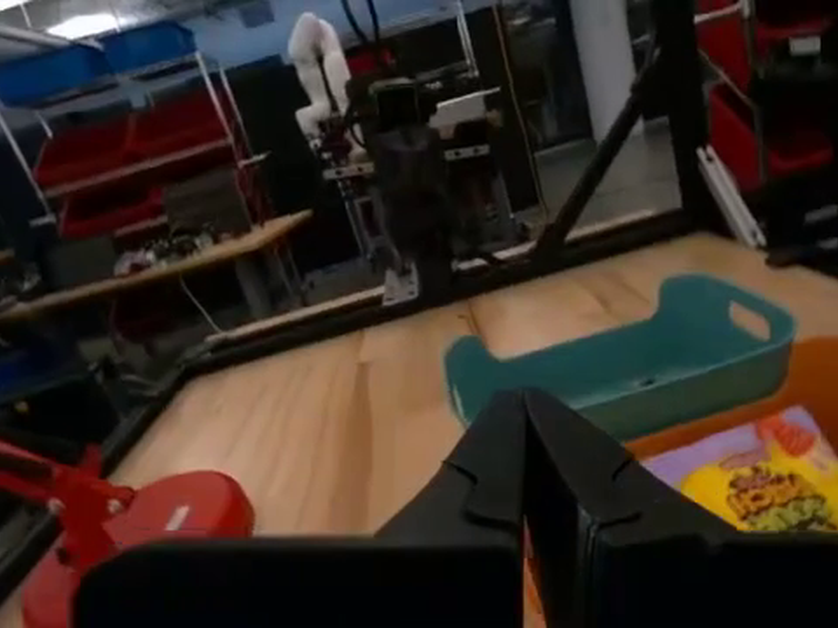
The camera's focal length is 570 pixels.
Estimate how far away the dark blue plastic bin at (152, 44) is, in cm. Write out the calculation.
True span ≈ 48.2 cm
Opposite edges: (107, 55), (192, 35)
Apparent span = √((192 - 107)² + (55 - 35)²) = 87 px
Distance = focal length × true span / apparent span = 570 × 48.2 / 87 = 315.8 cm
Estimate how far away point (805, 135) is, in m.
1.60
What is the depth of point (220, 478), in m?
0.43
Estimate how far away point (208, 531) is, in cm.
37.8
